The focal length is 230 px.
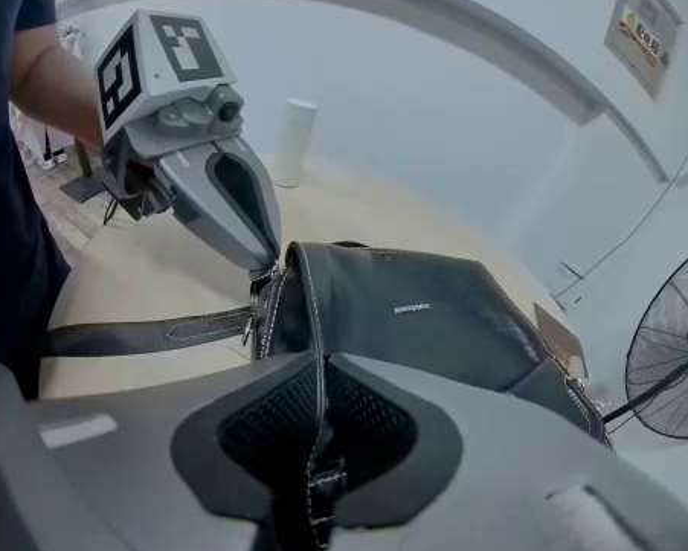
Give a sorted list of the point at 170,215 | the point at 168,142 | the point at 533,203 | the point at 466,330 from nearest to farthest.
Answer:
the point at 168,142 < the point at 466,330 < the point at 170,215 < the point at 533,203

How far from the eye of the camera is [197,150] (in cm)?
13.2

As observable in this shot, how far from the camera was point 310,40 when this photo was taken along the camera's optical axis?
0.684 m

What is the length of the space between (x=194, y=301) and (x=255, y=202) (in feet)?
0.455

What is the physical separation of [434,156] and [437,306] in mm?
1033

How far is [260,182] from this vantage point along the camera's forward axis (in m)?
0.174

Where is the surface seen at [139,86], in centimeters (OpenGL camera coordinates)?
(-11.1, 10.0, -7.1)

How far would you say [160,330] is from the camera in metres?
0.187

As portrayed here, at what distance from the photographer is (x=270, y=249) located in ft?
0.549

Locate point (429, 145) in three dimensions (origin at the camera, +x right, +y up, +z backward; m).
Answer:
(0.408, 0.588, -0.938)

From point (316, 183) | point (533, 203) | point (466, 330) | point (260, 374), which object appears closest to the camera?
point (260, 374)

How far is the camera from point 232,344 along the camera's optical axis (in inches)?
8.30

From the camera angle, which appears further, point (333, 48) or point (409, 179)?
point (409, 179)

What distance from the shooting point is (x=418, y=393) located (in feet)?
0.249

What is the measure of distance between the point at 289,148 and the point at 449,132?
2.824ft

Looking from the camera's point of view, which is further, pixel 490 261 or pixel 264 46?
pixel 264 46

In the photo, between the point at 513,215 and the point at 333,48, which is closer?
the point at 333,48

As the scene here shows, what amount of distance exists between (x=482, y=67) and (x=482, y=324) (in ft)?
3.638

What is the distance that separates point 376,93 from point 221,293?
3.402ft

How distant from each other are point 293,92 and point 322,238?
0.938 m

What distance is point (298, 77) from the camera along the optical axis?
31.48 inches

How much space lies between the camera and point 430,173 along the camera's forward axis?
1.023 m

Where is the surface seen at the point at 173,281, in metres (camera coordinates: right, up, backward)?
(-0.195, -0.012, -0.227)
